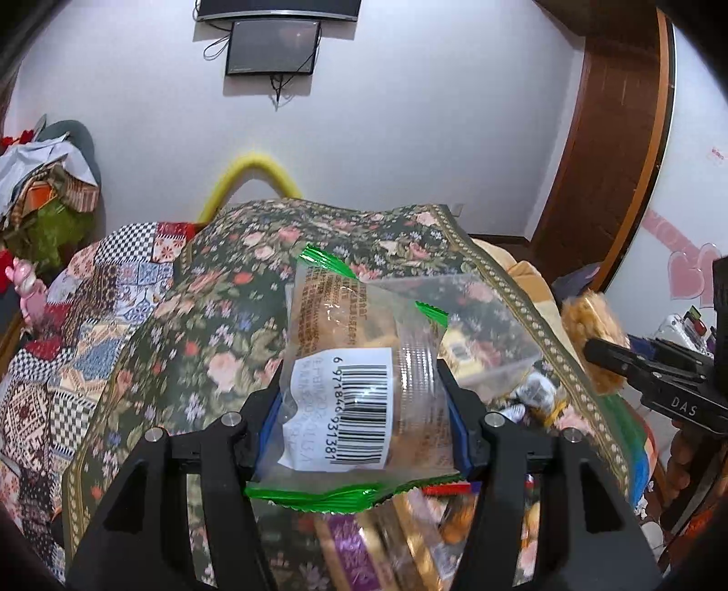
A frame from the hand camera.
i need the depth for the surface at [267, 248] 0.432 metres
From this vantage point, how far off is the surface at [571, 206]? 1.572 metres
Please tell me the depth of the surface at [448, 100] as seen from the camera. 1.216 metres
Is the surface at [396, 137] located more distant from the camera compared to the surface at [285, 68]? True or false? true
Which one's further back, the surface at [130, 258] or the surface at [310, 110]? the surface at [310, 110]
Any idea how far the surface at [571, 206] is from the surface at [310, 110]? 1.847 metres
